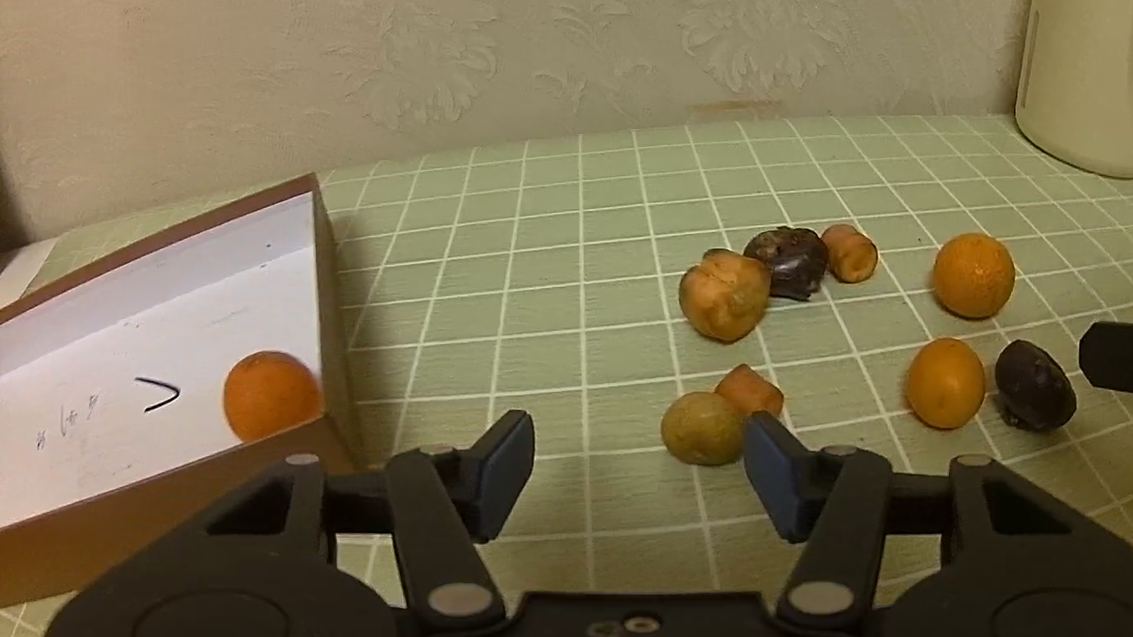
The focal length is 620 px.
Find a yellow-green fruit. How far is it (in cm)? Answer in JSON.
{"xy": [700, 427], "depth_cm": 19.3}
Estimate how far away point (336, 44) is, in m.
0.388
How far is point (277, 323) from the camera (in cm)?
27.5
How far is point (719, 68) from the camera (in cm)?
43.6
